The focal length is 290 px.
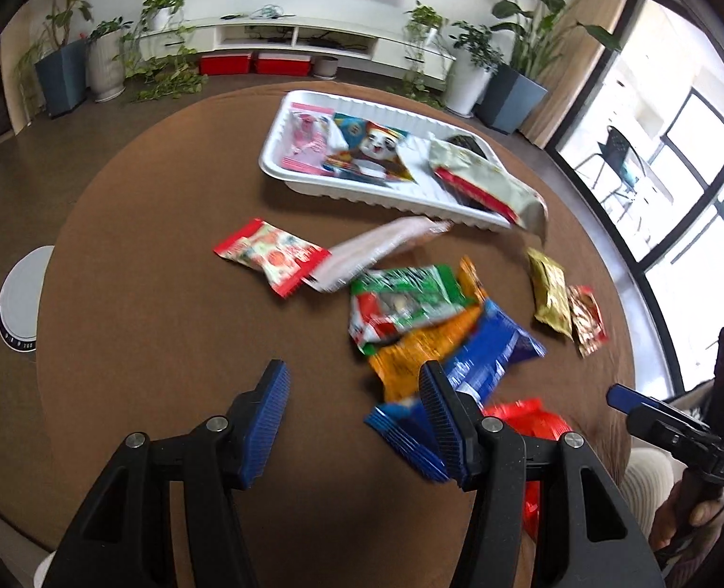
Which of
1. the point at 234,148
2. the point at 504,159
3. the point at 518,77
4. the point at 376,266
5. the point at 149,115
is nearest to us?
the point at 376,266

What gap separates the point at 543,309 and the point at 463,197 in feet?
0.475

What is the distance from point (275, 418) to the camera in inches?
3.66

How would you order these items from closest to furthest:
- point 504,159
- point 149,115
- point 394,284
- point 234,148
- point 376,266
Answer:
point 394,284 → point 376,266 → point 234,148 → point 504,159 → point 149,115

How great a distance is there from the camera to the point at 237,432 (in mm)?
70

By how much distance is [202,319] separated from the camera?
0.156 m

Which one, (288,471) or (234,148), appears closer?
(288,471)

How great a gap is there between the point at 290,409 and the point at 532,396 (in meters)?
0.174

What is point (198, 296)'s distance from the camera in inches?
6.41

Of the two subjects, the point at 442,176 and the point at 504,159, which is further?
the point at 504,159

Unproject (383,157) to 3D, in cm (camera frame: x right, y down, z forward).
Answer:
(1.8, -11.4, 22.5)

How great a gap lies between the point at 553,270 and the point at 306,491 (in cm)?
27.4

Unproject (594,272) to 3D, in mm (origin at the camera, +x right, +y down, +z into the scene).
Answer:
(328, -30, 316)

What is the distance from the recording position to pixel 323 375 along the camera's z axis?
16.0cm

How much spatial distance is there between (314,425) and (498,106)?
2.289 metres

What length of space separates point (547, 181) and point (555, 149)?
0.732m

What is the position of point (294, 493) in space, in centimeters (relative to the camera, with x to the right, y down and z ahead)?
(-3.3, 10.2, 12.1)

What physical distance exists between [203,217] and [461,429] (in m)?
0.215

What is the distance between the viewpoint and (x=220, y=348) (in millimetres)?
151

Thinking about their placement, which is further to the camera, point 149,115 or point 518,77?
point 518,77

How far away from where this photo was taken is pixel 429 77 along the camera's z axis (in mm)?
1521

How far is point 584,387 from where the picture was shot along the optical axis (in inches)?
8.06

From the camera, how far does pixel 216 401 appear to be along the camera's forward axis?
0.135 m
